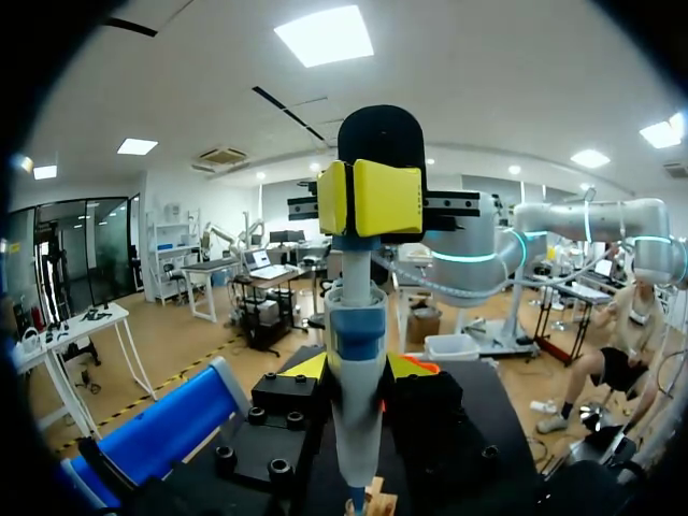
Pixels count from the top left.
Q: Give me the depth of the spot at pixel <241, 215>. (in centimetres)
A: ~542.0 cm
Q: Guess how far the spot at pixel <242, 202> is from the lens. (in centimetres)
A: ~542.0 cm
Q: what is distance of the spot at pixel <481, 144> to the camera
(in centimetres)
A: ~287.7 cm
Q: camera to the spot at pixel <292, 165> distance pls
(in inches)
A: ~165.5 in
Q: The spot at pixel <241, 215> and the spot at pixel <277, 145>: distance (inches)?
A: ~111.8 in
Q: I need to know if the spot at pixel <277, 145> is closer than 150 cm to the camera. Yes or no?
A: No
